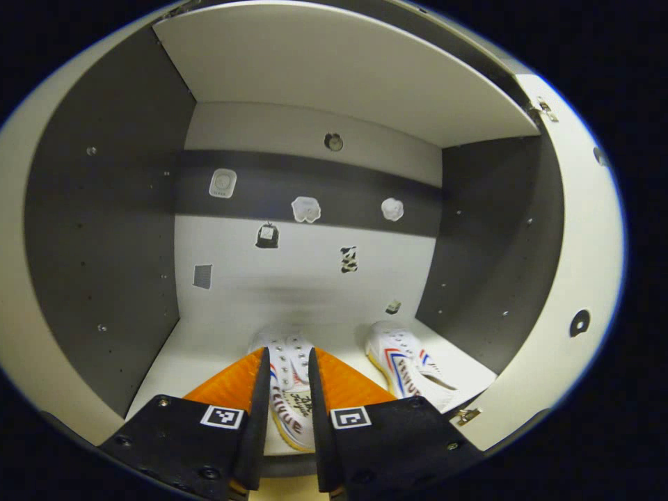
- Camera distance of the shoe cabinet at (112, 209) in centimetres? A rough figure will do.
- 11cm
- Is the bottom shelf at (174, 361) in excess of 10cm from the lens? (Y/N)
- Y
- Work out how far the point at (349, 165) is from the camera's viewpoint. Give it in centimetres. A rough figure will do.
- 34cm
